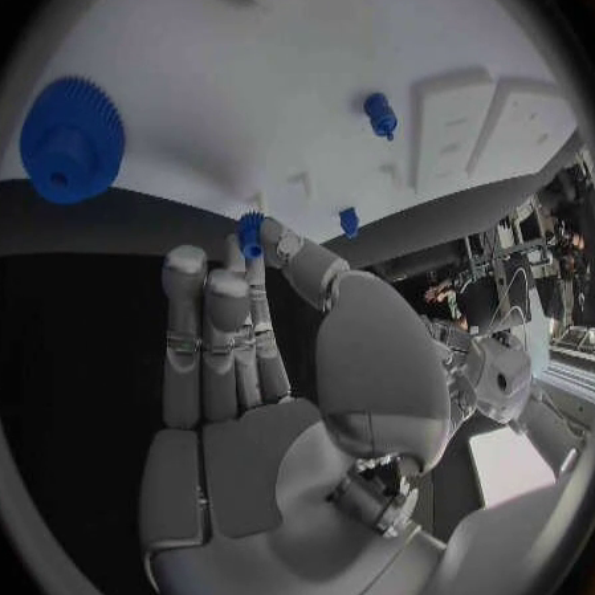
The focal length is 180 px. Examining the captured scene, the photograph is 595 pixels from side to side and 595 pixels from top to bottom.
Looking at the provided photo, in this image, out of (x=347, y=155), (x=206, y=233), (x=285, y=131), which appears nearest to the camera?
(x=285, y=131)

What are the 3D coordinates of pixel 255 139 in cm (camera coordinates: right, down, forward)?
(-2.3, -7.1, 8.4)

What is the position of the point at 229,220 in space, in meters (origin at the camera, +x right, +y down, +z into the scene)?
(-0.069, -0.063, 0.168)

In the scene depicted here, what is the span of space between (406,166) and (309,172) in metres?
0.085

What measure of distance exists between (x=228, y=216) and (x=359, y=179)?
12.0cm

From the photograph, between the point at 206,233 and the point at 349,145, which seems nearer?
the point at 349,145

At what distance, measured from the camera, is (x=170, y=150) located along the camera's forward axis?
69 mm

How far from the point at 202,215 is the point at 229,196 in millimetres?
41

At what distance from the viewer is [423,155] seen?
3.89 inches

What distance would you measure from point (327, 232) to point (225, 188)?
16.3cm

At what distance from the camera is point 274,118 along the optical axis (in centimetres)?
7.4

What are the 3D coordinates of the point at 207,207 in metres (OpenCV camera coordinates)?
(-0.073, -0.059, 0.127)

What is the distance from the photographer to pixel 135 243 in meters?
0.138

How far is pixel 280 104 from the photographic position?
0.067 meters

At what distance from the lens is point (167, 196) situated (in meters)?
0.099

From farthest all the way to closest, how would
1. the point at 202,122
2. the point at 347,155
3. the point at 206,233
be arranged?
the point at 206,233
the point at 347,155
the point at 202,122

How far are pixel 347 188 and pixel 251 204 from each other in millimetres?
88

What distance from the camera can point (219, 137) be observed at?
75mm

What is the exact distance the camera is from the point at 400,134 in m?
0.089

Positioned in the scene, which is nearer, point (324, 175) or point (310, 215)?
point (324, 175)

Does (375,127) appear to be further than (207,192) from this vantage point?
No

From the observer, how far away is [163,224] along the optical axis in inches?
5.27

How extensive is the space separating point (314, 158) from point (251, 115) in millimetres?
52
